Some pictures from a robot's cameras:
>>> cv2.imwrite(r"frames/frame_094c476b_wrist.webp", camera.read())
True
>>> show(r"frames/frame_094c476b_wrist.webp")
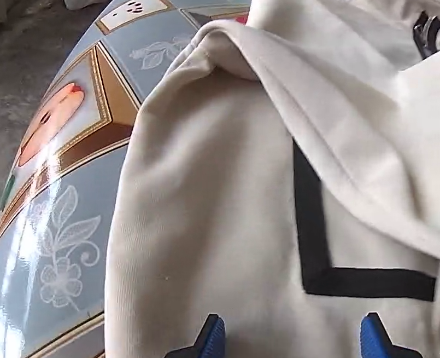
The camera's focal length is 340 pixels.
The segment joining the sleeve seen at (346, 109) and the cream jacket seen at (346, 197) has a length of 0.052 m.
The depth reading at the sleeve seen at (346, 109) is 0.176 m.
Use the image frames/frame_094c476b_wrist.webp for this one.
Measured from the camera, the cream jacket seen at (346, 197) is 0.159 m away.
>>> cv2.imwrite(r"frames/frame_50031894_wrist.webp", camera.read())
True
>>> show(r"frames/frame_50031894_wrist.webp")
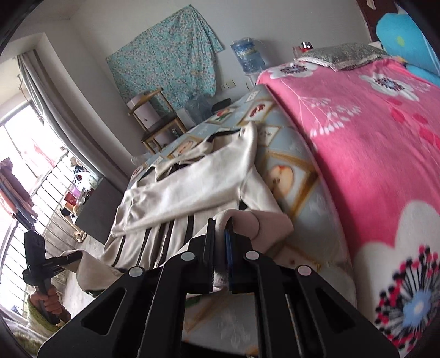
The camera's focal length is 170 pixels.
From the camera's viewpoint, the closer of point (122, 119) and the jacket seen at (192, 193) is the jacket seen at (192, 193).
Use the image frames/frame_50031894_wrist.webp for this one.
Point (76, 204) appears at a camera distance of 1.182 m.
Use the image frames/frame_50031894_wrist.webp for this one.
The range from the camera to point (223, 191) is 0.310 m.
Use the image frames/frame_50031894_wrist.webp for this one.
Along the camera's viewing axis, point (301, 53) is 0.755 m out.
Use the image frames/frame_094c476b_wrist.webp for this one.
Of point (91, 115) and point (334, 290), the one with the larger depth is point (91, 115).
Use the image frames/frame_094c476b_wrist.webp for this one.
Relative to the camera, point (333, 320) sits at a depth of 0.129 m.
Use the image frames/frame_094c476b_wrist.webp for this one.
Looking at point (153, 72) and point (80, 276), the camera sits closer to point (80, 276).
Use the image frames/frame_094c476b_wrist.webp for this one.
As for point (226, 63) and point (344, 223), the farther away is point (226, 63).
